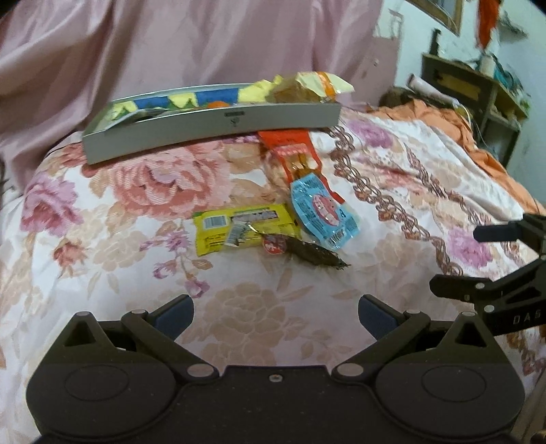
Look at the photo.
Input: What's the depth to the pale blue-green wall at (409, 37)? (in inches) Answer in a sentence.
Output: Along the camera's viewing axis, the pale blue-green wall at (409, 37) is 28.3 inches out.
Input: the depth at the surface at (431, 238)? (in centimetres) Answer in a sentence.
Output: The z-distance from the camera to the surface at (431, 238) is 29.1 centimetres.
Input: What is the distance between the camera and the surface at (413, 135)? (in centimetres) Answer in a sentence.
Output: Along the camera's viewing axis, the surface at (413, 135) is 56.7 centimetres out.
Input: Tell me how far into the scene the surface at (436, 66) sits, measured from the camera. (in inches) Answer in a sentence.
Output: The distance between the lens and the surface at (436, 66) is 31.0 inches.
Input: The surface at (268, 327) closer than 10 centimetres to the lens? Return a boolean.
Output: false
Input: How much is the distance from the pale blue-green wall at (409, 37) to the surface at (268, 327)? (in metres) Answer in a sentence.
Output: Between the pale blue-green wall at (409, 37) and the surface at (268, 327), the distance is 1.197 metres.
